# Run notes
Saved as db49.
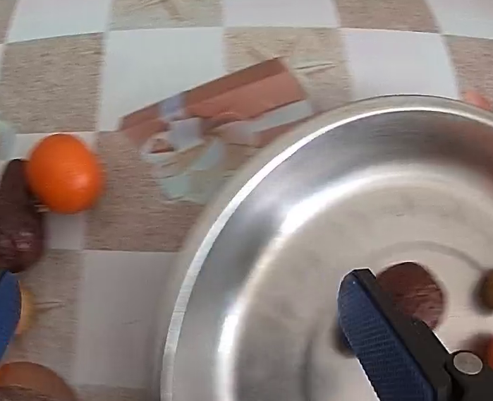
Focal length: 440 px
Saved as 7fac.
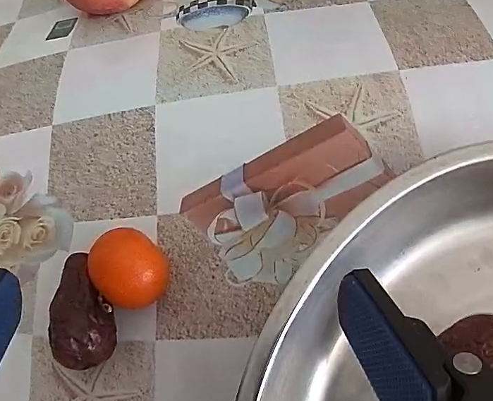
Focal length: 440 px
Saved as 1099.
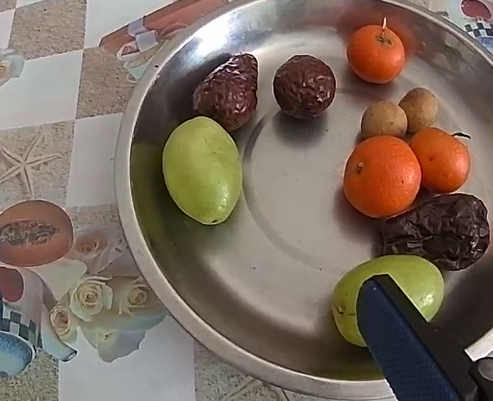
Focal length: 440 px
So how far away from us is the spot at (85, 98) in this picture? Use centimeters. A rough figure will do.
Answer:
26 centimeters, roughly.
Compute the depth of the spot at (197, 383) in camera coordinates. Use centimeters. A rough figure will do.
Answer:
19 centimeters or so.
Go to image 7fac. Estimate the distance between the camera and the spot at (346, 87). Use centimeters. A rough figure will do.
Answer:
Somewhere near 22 centimeters.
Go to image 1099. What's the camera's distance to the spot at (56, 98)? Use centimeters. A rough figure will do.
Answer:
26 centimeters.
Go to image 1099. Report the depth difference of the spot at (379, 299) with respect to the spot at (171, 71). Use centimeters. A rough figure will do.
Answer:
Looks like -13 centimeters.
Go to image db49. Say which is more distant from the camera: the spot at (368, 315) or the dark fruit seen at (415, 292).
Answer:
Looks like the dark fruit seen at (415, 292).
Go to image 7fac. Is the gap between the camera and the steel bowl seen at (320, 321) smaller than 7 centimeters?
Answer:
no
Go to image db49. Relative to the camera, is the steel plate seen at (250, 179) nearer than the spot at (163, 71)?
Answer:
yes
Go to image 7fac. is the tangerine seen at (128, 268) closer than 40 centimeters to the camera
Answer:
yes
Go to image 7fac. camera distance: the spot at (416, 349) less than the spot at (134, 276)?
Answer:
yes
